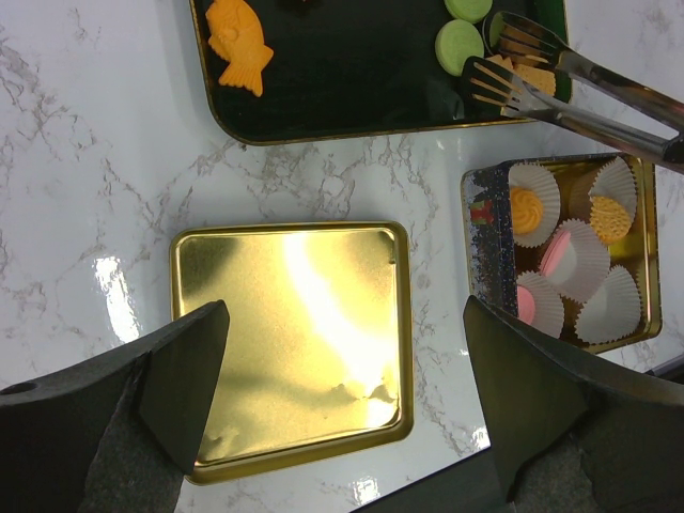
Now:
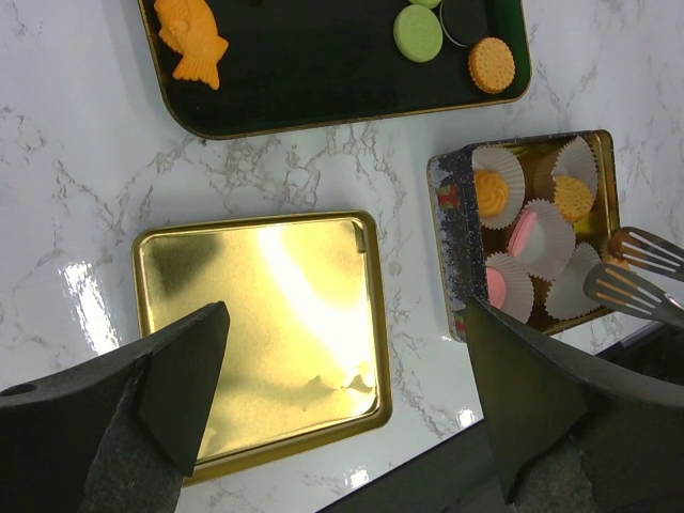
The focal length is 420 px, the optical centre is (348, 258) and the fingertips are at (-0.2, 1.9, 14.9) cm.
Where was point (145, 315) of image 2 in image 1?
[178, 313]
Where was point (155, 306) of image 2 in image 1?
[187, 304]
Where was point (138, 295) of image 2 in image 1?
[172, 293]
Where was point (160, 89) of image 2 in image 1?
[207, 94]
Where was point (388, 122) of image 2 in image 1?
[425, 135]
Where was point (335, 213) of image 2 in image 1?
[367, 222]
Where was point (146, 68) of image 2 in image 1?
[194, 74]
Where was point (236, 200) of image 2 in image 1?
[271, 205]
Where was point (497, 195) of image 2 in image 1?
[531, 212]
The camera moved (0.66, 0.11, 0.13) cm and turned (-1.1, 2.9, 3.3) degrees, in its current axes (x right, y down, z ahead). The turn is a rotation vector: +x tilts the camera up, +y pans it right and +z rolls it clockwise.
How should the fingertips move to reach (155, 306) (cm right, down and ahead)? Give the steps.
Same point in image 1: (187, 304)
Lens distortion: small, but the parallax is too slight for a reliable depth
Depth ≈ 27.5 cm
Right of the camera = (x - centre x) × depth / focal length = (155 - 348) × 27.5 / 420 = -12.6 cm
Down from the camera = (y - centre y) × depth / focal length = (306 - 258) × 27.5 / 420 = 3.1 cm
Offset = (right, down, depth) - fingertips = (-12.6, 3.1, 27.5) - (-0.2, 1.9, 14.9) = (-12.4, 1.2, 12.6) cm
Would the fingertips close on that exact spot? no
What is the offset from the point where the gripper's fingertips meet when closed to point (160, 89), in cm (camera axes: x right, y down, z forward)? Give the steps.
Same point in image 1: (207, 94)
Lens distortion: small
Corrected for the turn = (207, 94) rotated by (1.1, -2.9, -3.3) degrees = (172, 91)
Shift in x = 172 - 160 = 12 px
Pixels from centre = 172 - 348 = -176 px
Depth = (focal length × move right - pixels from centre × move ahead) / shift = (420 × 0.66 - (-176) × 0.13) / 12 = (277.2 - (-22.88)) / 12 = 300.08 / 12 = 25.0 cm
Right of the camera ≈ -11.3 cm
Down from the camera ≈ -10.2 cm
Offset = (right, down, depth) - fingertips = (-11.3, -10.2, 25.0) - (-0.2, 1.9, 14.9) = (-11.1, -12.1, 10.1) cm
Would the fingertips close on that exact spot? no
